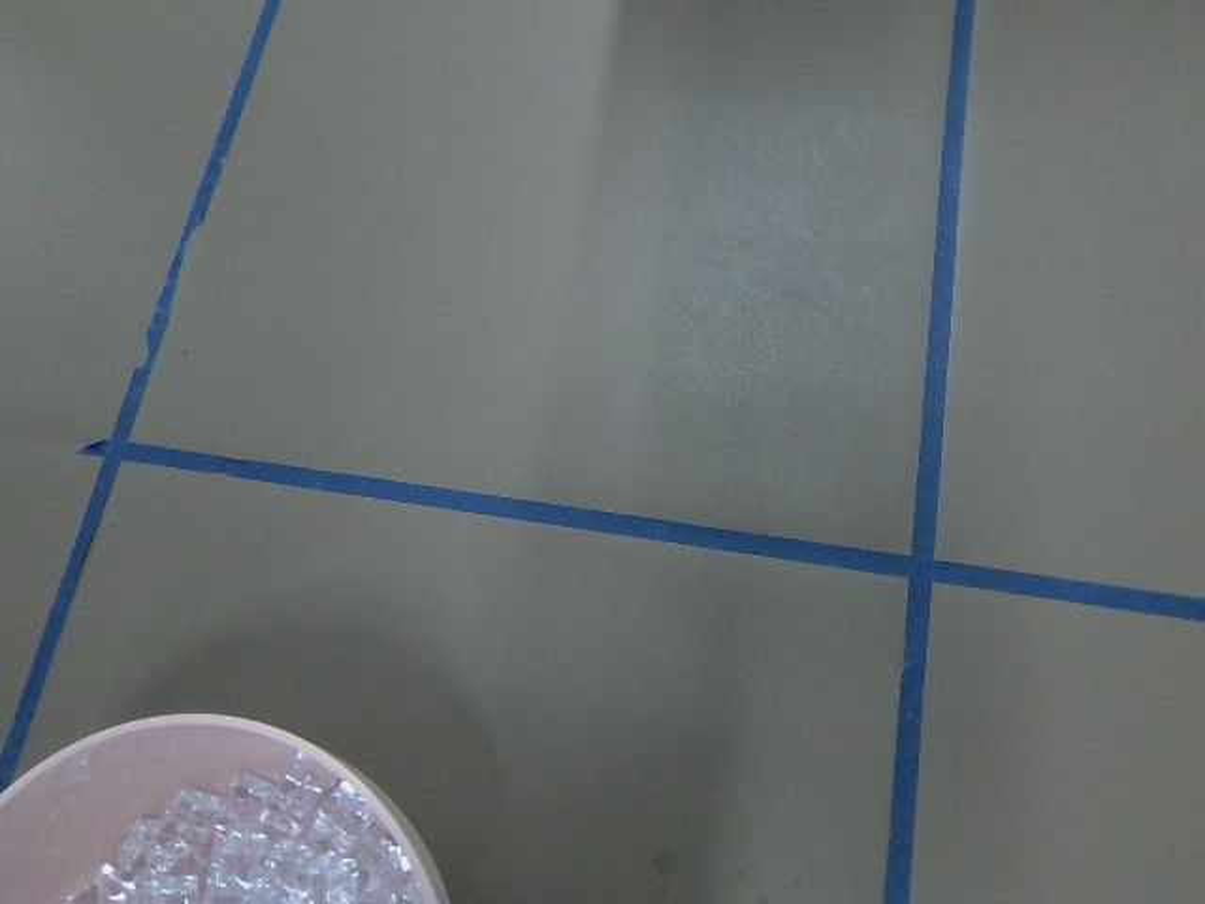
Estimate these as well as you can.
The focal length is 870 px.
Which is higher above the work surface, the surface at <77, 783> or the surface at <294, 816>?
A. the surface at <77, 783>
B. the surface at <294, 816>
A.

